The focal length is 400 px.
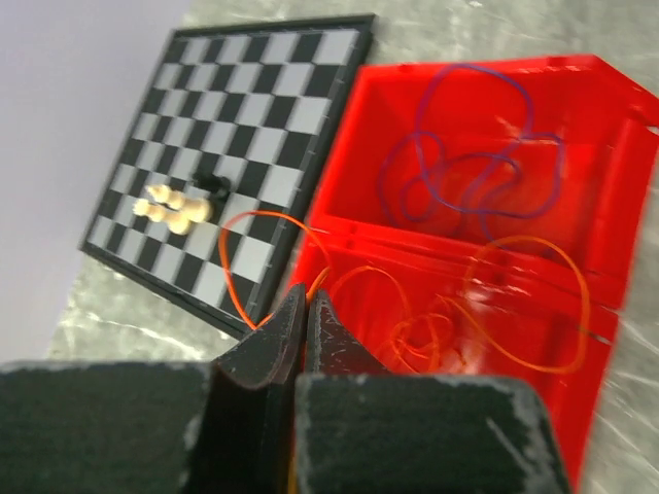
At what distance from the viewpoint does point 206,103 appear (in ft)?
1.501

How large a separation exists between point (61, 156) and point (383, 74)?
1.414 ft

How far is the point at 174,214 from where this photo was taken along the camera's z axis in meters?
0.401

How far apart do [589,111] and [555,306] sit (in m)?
0.124

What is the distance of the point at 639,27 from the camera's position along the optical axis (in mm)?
271

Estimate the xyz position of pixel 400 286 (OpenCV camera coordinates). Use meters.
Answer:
(0.054, 0.028, 0.303)

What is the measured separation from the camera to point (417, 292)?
0.298m

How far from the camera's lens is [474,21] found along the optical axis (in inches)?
13.23

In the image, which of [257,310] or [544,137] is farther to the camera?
[257,310]

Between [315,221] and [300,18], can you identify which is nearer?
[315,221]

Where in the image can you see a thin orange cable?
[229, 282]

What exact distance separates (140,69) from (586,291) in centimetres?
58.1

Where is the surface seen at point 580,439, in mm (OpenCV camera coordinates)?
(129, 97, 203)

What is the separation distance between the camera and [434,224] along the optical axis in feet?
1.001

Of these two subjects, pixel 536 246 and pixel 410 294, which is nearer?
pixel 536 246

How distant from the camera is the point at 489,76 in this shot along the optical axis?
235mm

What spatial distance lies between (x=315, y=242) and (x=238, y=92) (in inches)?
10.01

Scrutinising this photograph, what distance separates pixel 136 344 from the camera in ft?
1.453
